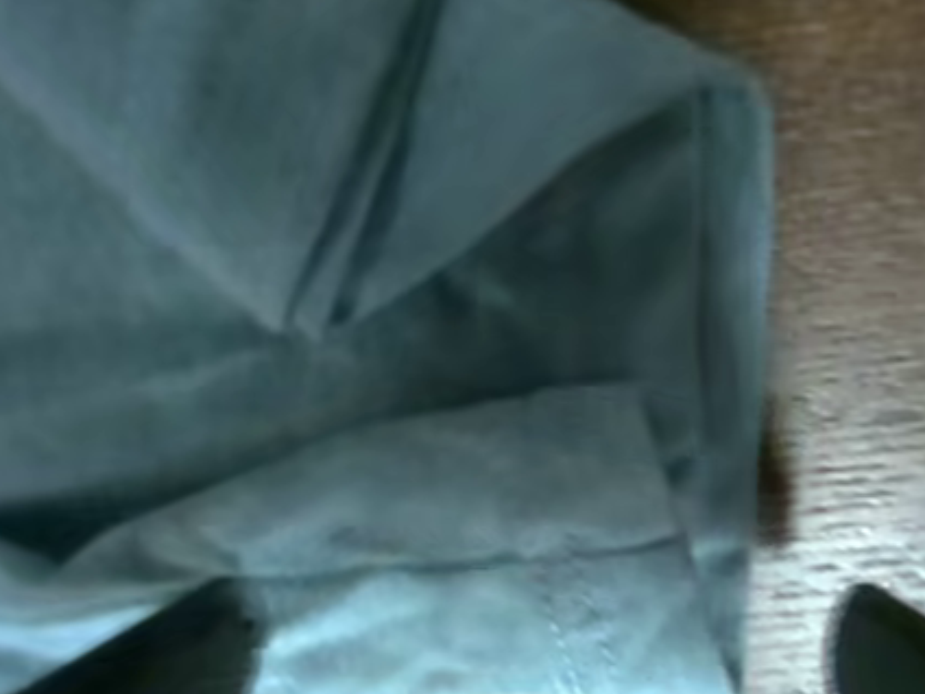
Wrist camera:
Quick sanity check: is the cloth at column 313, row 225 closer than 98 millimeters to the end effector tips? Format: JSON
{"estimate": true}

